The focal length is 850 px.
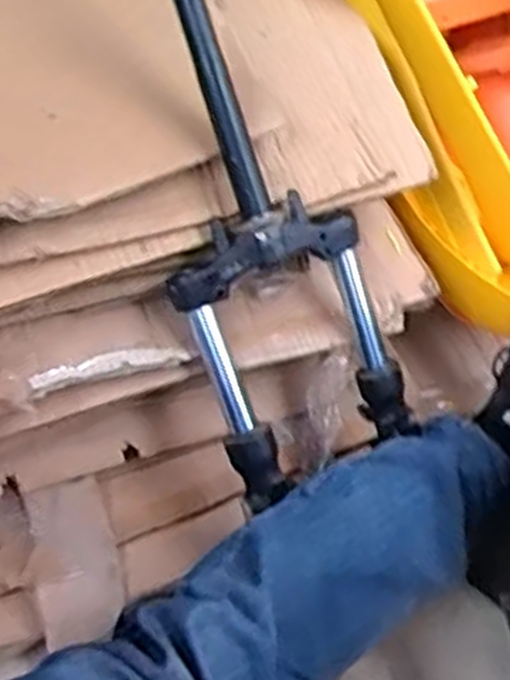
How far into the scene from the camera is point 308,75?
31.03 inches

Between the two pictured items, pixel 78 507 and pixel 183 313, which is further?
pixel 78 507

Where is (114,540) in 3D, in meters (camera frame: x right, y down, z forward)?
(-0.126, 0.179, 0.836)

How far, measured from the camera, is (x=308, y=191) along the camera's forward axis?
29.57 inches

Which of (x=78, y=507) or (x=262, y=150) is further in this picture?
(x=78, y=507)

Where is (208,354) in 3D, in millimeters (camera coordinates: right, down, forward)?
(-39, 11, 751)

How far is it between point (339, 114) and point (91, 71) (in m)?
0.23

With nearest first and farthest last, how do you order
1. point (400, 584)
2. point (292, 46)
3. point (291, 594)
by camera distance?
point (291, 594) → point (400, 584) → point (292, 46)

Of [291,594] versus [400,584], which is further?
[400,584]

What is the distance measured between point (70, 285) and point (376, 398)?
11.63 inches

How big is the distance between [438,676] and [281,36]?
2.011 feet

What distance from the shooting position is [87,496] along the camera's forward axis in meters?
0.84

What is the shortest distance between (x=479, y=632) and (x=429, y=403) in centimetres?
23.9

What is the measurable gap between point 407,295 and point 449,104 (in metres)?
0.22

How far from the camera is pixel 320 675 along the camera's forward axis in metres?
0.67

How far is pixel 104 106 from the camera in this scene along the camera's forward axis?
734 mm

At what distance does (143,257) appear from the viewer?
71.5cm

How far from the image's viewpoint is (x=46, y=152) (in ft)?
2.31

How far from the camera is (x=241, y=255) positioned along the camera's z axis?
0.70 metres

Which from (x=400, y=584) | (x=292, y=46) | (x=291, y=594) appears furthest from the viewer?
(x=292, y=46)

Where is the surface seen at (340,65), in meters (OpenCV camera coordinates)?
(0.081, -0.263, 0.791)

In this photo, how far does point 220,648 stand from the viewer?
0.59 m

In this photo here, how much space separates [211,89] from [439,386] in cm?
45.2
